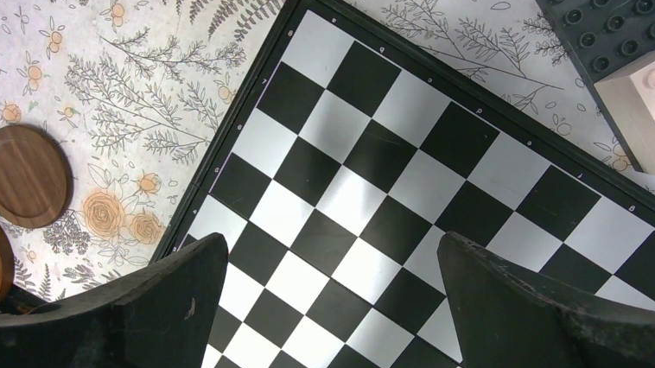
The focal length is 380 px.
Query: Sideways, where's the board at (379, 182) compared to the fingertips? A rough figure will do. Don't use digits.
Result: Right by three centimetres
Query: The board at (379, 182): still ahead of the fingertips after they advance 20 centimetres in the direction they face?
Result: No
